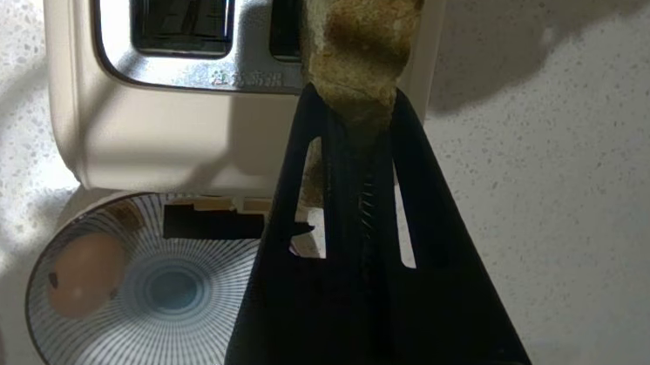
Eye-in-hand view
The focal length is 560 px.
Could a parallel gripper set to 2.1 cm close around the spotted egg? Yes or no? No
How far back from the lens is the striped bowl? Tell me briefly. Somewhere near 37.8 cm.
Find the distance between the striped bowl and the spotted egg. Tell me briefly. I get 7.9 cm.
